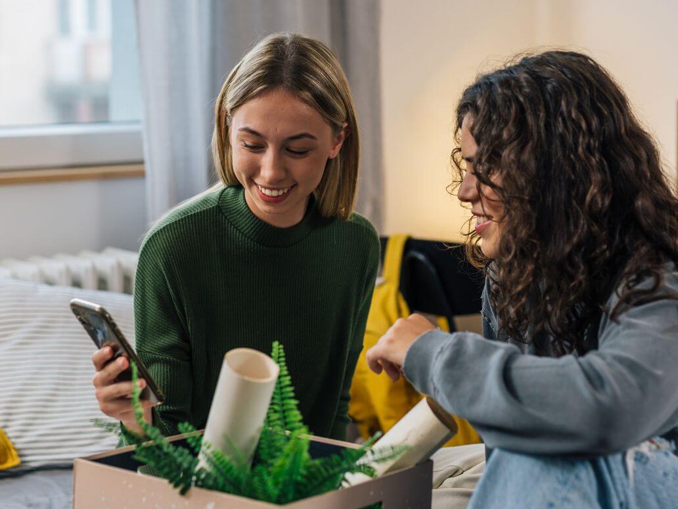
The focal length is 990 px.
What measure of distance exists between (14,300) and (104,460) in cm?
113

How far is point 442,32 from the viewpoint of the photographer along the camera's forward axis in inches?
121

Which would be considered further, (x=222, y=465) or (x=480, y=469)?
(x=480, y=469)

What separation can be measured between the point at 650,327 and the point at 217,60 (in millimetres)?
1795

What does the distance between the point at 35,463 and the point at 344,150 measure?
0.92m

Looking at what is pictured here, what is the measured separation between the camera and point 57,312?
2.09m

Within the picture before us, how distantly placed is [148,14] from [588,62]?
62.9 inches

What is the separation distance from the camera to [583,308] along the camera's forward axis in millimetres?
1023

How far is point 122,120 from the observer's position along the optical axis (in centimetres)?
268

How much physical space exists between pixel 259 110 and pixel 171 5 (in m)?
1.21

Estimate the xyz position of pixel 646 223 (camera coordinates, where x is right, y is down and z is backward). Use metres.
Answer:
(0.32, -0.03, -1.00)

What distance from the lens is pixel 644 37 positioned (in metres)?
2.91

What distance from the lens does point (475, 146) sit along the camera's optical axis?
1086 millimetres

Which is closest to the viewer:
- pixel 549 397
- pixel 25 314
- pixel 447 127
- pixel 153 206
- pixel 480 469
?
pixel 549 397

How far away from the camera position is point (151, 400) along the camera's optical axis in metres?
1.15

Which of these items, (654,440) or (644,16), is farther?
(644,16)

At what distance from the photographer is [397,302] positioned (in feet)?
8.36

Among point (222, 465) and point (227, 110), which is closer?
point (222, 465)

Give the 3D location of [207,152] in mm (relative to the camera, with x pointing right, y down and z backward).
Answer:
(-332, -256, -2507)

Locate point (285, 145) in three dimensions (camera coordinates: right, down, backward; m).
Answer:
(-0.07, -0.15, -1.36)

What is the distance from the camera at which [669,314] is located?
0.93 meters

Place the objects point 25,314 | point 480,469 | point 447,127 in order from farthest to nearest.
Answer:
point 447,127, point 25,314, point 480,469

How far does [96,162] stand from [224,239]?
1.21 m
